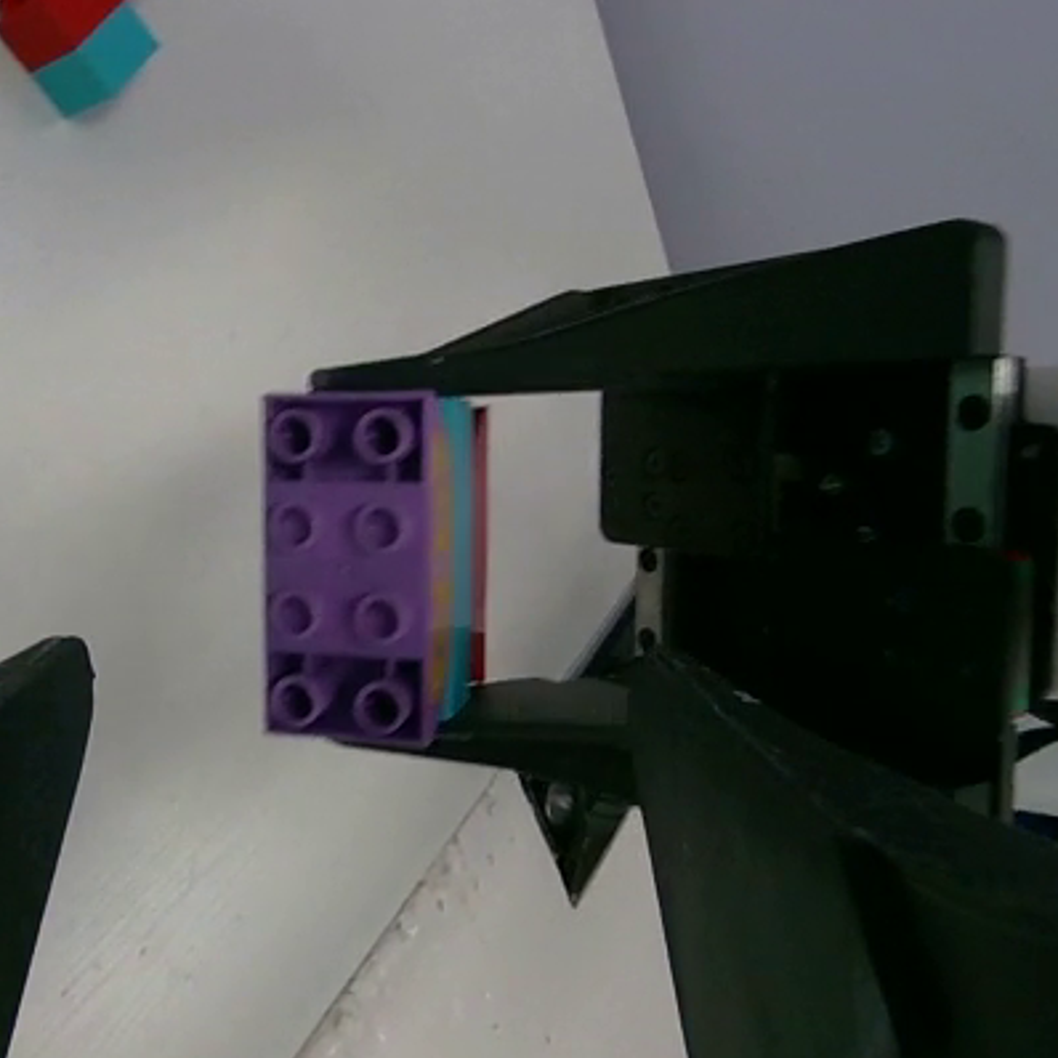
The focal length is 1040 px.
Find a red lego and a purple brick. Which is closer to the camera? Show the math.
Red lego: at (49, 11), depth ~ 33.8 cm
Purple brick: at (357, 628), depth ~ 18.1 cm
Depths: 18.1 < 33.8
Answer: purple brick
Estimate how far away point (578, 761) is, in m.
0.200
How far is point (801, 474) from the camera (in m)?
0.215
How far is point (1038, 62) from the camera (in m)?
0.588
